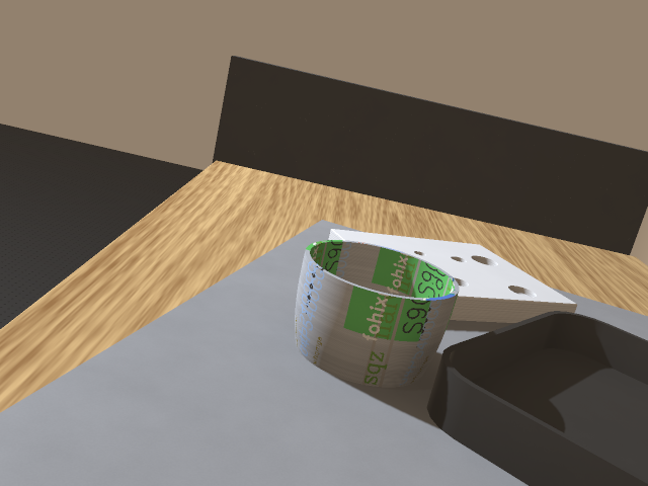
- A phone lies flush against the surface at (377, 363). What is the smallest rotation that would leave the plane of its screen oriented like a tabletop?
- 80 deg
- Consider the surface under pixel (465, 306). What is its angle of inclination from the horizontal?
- 90 deg
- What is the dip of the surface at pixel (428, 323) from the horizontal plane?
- 88 deg
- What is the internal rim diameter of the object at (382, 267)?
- 0.083 metres
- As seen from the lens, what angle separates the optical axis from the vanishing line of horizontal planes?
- 16 deg
